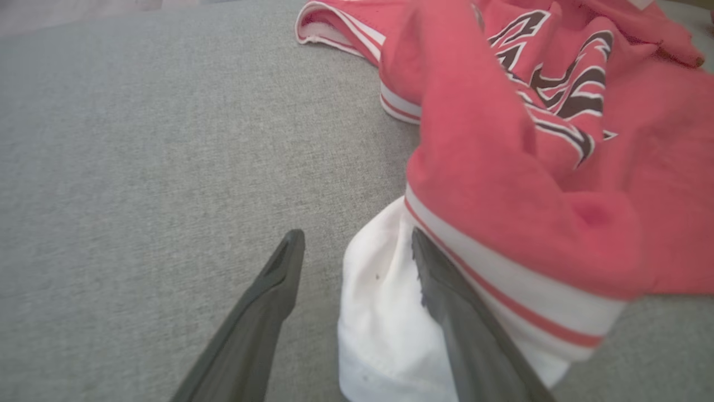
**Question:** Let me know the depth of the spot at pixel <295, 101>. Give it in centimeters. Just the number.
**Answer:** 15.8

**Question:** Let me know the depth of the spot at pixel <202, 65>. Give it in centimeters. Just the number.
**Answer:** 17.6

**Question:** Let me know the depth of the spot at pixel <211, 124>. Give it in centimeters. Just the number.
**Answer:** 14.6

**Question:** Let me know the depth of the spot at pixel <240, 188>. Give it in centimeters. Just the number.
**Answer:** 12.7

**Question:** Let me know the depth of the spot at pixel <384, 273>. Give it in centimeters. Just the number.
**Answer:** 10.0

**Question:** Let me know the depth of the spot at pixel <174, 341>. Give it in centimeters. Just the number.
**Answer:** 9.5

